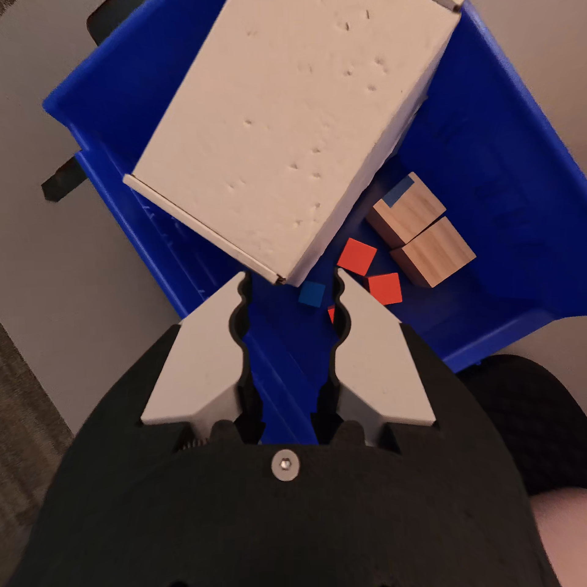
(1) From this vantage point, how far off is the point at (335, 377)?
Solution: 7.2cm.
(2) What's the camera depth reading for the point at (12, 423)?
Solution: 118.6cm.
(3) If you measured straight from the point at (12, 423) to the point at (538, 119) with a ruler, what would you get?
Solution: 195.2cm.
